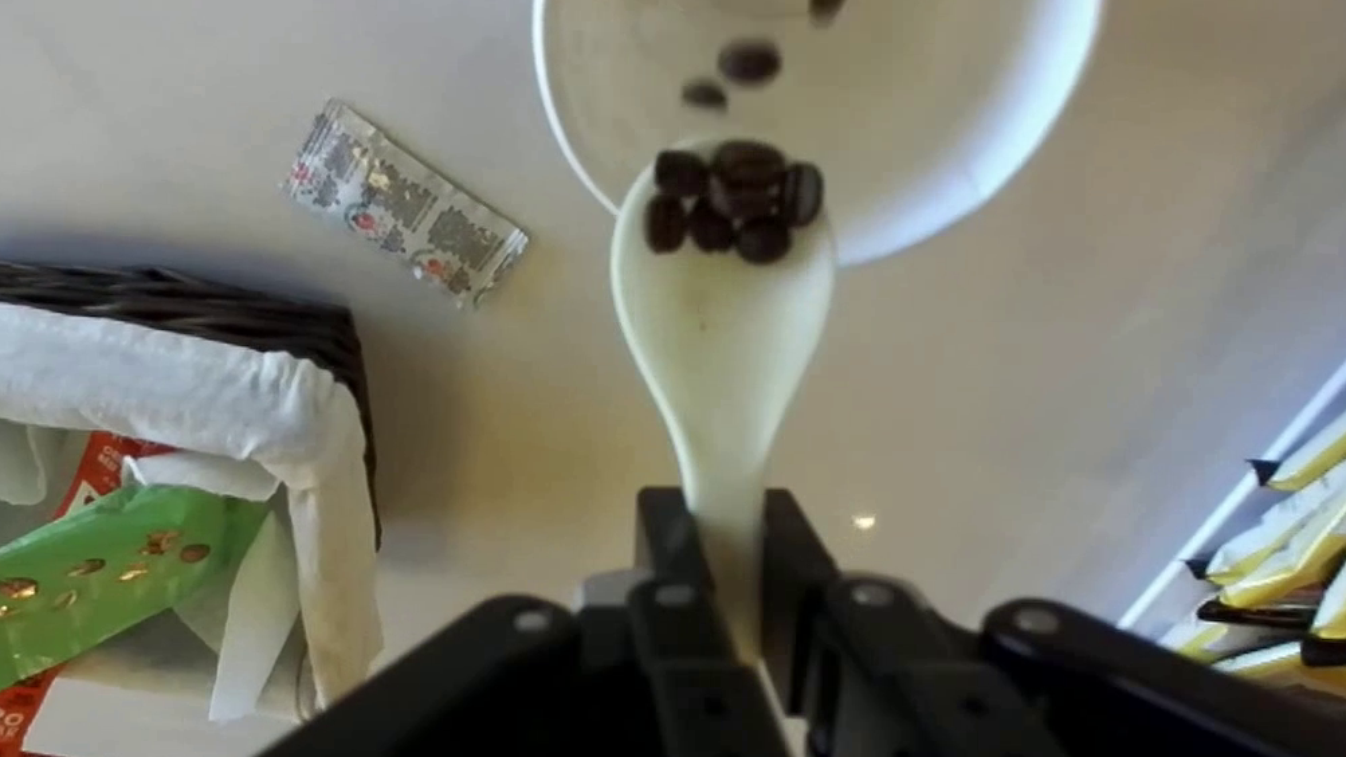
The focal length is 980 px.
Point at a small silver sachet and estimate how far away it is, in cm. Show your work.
Location: (407, 204)
Opposite edges: (304, 141), (505, 275)
Size in pixels = sqrt((505 - 304)^2 + (275 - 141)^2) = 242 px
Physical size ≈ 7.6 cm
Depth = focal length * physical size / size in pixels = 980 * 7.6 / 242 = 30.8 cm
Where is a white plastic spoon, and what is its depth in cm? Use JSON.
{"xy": [722, 336], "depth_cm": 15.6}
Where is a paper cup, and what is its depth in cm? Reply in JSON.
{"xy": [991, 148], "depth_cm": 17.5}
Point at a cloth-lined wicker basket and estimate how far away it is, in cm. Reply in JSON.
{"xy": [326, 416], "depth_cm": 29.2}
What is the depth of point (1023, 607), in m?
0.12
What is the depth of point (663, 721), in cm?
9.5
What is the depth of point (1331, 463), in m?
0.28
